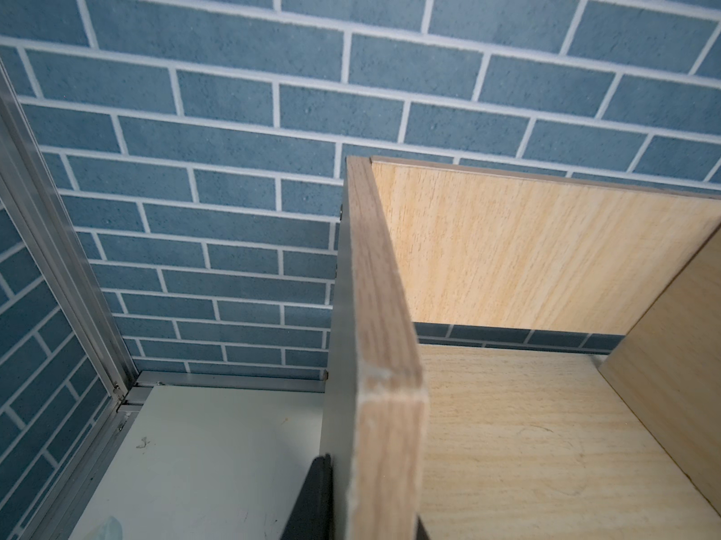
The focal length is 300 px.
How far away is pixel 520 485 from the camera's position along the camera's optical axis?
15.8 centimetres

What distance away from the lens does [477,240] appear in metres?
0.17

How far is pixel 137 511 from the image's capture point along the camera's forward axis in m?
0.32

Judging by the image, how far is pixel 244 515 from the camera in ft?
1.08

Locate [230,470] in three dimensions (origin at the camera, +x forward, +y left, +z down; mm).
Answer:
(363, 161, 232)

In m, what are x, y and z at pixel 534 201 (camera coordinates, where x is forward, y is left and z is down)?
(0.159, -0.090, -0.033)

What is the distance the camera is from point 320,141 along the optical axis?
1.013 feet

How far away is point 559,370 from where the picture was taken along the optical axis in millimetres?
230

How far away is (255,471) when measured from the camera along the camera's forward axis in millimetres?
365

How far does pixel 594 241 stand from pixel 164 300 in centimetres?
46.9

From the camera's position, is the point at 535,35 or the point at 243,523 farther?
the point at 243,523

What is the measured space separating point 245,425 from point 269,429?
3.4 cm

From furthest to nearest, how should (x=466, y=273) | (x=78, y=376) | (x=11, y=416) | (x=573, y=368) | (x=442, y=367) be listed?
(x=78, y=376), (x=11, y=416), (x=573, y=368), (x=442, y=367), (x=466, y=273)

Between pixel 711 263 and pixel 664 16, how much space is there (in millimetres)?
222

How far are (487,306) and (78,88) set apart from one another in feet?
1.29

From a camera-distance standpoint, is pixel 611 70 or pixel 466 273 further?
pixel 611 70

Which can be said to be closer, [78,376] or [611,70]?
[611,70]

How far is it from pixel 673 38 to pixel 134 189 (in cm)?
52.9

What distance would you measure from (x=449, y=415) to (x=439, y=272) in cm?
8.3

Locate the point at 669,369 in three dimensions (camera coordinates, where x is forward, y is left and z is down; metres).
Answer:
(0.186, -0.190, 0.057)

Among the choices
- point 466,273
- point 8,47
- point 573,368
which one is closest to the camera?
point 466,273

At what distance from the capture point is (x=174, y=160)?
1.031 feet

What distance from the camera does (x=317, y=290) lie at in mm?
406
